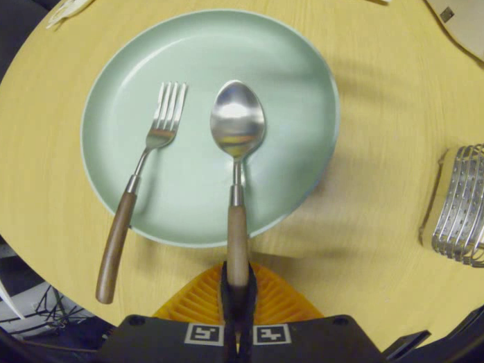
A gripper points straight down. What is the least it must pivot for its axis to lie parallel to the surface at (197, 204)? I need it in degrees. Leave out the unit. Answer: 82
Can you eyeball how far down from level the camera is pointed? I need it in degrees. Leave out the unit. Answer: 83
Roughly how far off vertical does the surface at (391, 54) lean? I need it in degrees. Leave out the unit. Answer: 90
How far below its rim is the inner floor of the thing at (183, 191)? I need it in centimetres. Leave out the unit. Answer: 2.0
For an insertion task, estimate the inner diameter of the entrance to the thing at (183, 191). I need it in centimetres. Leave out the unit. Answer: 19.3
